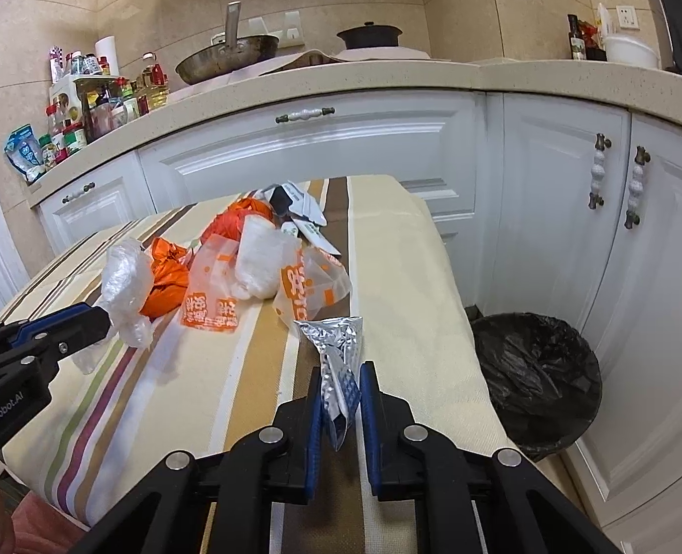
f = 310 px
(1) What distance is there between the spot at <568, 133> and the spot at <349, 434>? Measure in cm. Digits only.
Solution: 54.8
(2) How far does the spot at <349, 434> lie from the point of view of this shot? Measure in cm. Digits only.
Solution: 11.7
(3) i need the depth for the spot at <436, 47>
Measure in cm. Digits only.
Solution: 88.7
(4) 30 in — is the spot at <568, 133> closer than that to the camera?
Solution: yes
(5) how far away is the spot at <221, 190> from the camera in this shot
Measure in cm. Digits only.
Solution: 62.4
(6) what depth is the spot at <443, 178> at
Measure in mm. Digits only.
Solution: 674
